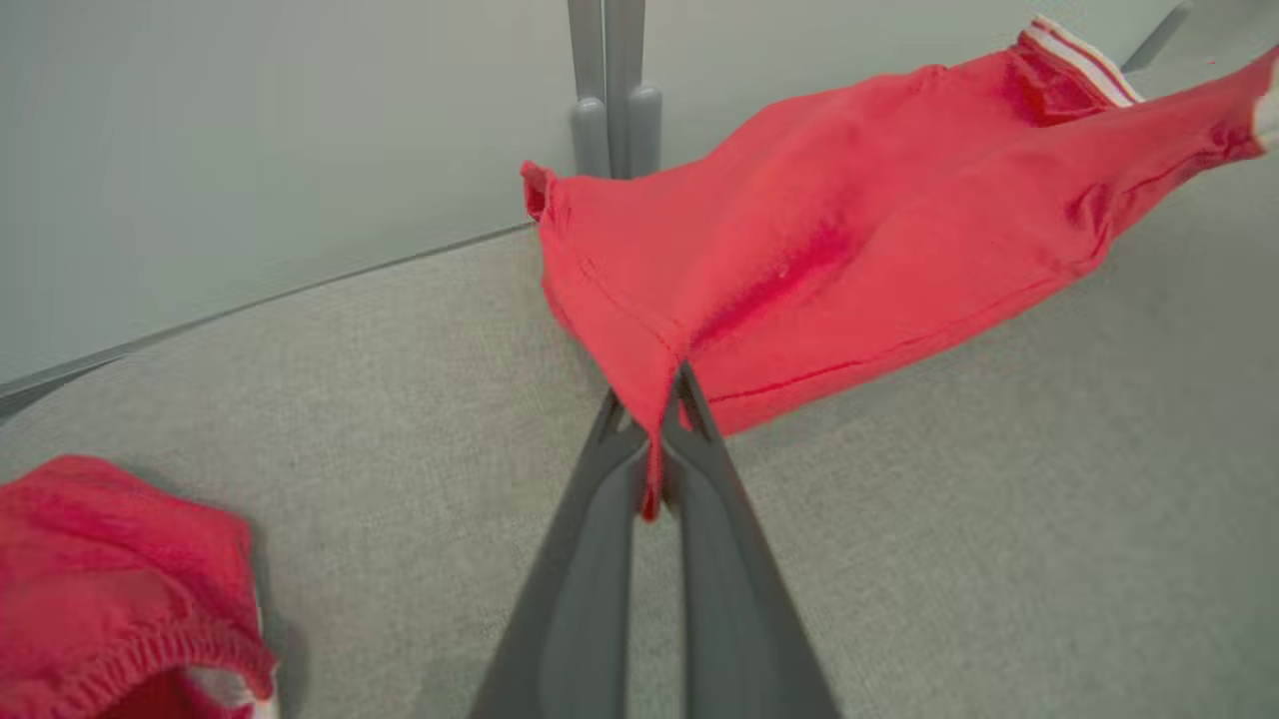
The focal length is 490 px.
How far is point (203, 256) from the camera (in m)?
0.49
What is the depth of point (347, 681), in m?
0.17
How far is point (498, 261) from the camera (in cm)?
28.1
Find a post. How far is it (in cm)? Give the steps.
Pixel: (613, 89)
Opposite edges: (606, 89), (655, 88)
Apparent size = √((655 − 606)² + (89 − 88)²) = 49 px
Real size ≈ 5.2 cm
Depth = focal length × real size / apparent size = 490 × 5.2 / 49 = 52.0 cm
